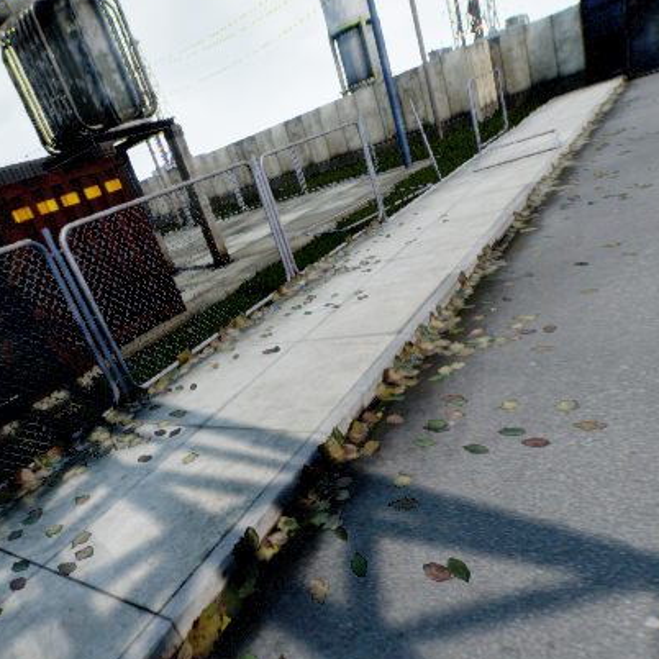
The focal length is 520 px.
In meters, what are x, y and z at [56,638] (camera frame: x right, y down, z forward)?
(-1.64, 1.86, 2.87)

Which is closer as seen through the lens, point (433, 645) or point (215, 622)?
point (433, 645)

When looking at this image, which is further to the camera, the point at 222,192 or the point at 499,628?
the point at 222,192

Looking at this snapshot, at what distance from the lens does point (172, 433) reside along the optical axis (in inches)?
192

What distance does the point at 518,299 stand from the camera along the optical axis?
6172 mm

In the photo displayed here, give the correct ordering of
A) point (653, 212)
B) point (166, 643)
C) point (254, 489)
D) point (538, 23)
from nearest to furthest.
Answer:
point (166, 643) → point (254, 489) → point (653, 212) → point (538, 23)

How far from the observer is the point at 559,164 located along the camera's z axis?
1259cm

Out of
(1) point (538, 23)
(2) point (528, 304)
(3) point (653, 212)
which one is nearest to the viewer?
(2) point (528, 304)

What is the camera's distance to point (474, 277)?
23.7 ft

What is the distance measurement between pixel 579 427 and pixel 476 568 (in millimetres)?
1418

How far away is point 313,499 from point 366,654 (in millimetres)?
1346

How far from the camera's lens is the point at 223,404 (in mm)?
5370

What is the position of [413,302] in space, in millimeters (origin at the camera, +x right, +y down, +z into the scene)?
(988, -299, 6517)

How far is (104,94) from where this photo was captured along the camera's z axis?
11.2 meters

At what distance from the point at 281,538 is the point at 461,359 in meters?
2.60

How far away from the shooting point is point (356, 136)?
31036 mm

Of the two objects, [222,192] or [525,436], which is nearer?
[525,436]

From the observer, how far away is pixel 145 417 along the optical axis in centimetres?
567

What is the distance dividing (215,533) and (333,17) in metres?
50.6

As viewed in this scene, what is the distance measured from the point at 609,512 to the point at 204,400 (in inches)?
155

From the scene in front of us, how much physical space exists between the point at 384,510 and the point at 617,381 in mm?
2059

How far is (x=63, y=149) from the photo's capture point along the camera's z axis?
1209 cm

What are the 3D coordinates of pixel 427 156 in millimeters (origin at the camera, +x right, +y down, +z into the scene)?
(3687, -6659, 21570)
